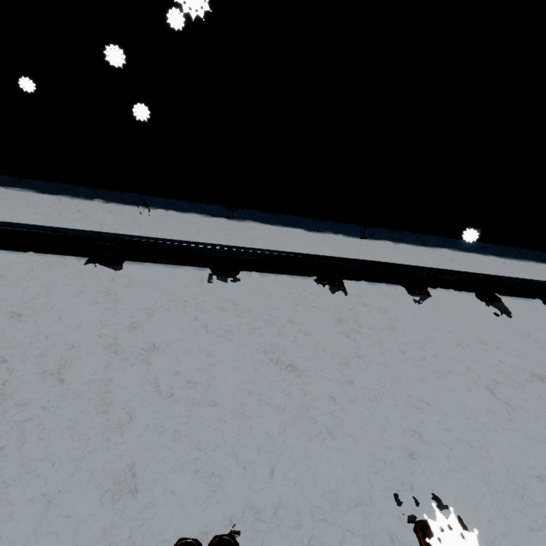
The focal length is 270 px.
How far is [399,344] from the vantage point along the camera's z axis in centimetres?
205

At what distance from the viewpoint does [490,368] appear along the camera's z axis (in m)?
2.03

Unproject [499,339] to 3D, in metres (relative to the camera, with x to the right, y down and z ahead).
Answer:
(1.94, 0.57, 2.33)

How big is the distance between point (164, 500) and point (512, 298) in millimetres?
3636

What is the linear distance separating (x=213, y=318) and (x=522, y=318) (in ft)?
9.83

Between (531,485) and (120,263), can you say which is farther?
(120,263)

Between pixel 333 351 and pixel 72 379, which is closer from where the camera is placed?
pixel 72 379

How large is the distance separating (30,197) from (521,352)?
4966 millimetres

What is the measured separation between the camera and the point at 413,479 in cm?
128

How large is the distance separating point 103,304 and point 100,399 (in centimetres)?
72

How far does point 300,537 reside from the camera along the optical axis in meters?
1.02

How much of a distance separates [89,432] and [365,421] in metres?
1.33

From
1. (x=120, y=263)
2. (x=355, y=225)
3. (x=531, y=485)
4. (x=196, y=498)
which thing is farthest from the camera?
(x=355, y=225)

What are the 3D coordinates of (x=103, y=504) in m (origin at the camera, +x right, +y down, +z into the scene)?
(-0.62, 0.85, 1.00)

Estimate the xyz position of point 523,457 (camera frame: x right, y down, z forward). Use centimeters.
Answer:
(133, 98, 145)

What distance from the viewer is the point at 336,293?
243 centimetres

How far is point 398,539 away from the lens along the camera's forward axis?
1.07 meters

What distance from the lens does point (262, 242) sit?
2963 millimetres

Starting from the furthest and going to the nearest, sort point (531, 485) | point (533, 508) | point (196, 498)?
1. point (531, 485)
2. point (533, 508)
3. point (196, 498)

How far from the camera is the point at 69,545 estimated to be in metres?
0.89

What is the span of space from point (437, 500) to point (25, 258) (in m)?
2.91

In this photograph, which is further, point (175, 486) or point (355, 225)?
point (355, 225)

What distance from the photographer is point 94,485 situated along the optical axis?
1.04m
